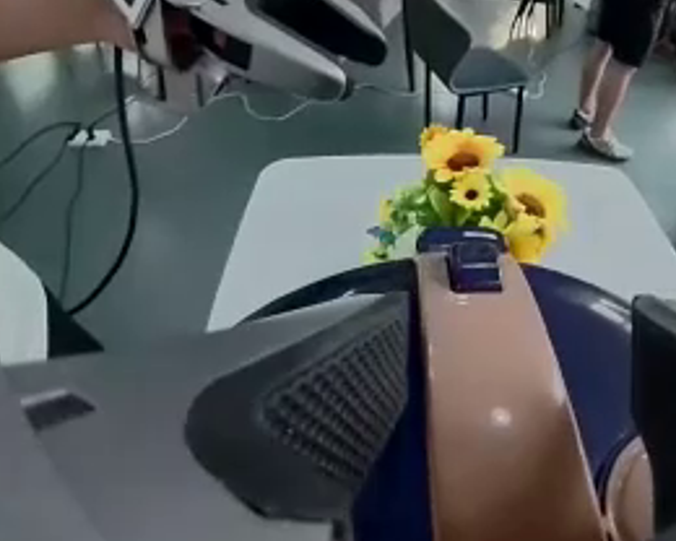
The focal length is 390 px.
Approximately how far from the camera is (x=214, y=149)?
198.6cm

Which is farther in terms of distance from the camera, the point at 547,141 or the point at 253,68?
the point at 547,141

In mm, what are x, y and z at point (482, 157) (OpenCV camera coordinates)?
(149, -116, 396)

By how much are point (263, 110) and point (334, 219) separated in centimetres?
176.9

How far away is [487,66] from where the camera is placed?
4.673 ft

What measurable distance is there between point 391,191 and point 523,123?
1.76 meters

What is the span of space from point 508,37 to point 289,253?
10.313 ft

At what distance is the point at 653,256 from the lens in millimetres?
447

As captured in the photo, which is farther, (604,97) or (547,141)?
(547,141)

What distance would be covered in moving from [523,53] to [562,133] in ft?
3.75

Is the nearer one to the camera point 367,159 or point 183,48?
point 183,48

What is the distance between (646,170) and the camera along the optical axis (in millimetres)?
1569

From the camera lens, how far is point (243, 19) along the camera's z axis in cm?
22.7

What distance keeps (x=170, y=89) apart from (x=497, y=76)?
1481 millimetres

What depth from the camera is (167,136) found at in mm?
2089

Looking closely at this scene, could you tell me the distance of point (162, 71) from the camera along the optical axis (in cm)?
27.8

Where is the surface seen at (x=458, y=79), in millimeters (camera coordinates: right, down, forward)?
(421, -710, 1341)

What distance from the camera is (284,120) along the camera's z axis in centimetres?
205.8

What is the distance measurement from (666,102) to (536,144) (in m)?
1.28

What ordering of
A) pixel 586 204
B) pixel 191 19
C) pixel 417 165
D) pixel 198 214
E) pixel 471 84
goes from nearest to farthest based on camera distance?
pixel 191 19
pixel 586 204
pixel 417 165
pixel 471 84
pixel 198 214

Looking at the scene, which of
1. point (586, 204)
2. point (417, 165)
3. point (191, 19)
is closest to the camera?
point (191, 19)

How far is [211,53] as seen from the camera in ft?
0.82

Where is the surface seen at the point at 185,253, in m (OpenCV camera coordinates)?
(-0.588, -0.042, 1.681)
